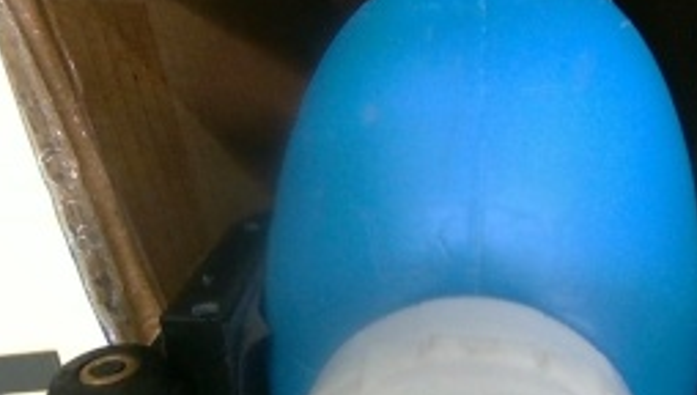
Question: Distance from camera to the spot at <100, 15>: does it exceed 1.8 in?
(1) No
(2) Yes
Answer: 2

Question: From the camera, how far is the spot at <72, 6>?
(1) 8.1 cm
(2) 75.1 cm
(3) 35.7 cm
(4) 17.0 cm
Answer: 1

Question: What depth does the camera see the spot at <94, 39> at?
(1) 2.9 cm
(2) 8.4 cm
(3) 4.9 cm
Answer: 2

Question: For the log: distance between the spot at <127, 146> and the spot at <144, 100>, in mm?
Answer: 10 mm

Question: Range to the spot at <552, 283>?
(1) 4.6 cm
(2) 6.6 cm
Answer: 2

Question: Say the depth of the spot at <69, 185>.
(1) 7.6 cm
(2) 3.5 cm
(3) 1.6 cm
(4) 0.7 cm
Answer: 1

